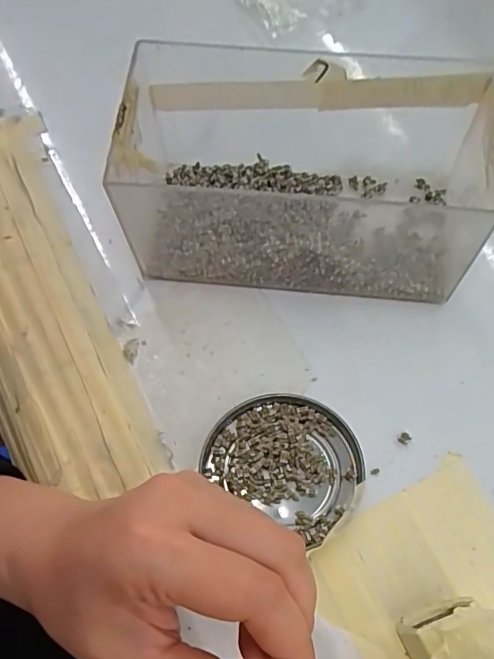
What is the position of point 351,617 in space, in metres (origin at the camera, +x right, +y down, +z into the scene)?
(0.049, 0.134, 0.218)

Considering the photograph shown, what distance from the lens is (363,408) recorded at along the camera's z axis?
275 mm

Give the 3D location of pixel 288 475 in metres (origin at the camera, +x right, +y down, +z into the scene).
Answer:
(0.021, 0.074, 0.252)

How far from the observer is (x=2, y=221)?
0.338m

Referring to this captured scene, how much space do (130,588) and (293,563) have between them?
0.052 metres

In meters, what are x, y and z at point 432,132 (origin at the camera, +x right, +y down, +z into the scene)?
(0.101, -0.099, 0.318)

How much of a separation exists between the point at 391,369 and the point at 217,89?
0.569 ft

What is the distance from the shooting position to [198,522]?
15.8cm

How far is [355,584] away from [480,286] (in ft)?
0.594

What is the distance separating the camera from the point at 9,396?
28.2 centimetres

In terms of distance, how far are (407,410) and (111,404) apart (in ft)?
0.510

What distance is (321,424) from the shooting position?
0.877ft

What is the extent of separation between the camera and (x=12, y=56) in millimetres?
554

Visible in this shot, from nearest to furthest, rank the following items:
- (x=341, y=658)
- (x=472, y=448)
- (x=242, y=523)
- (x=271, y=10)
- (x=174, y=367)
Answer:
(x=242, y=523)
(x=341, y=658)
(x=472, y=448)
(x=174, y=367)
(x=271, y=10)

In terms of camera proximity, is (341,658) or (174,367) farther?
(174,367)

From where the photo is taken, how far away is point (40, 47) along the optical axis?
550mm

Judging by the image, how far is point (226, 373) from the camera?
289mm

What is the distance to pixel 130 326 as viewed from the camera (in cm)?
30.5

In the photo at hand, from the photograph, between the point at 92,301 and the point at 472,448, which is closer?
the point at 472,448

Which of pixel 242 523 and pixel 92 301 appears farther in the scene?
pixel 92 301

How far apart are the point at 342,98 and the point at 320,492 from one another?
0.674ft

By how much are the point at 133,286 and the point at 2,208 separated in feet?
0.317

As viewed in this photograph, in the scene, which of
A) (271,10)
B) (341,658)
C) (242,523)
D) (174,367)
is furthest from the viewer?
(271,10)
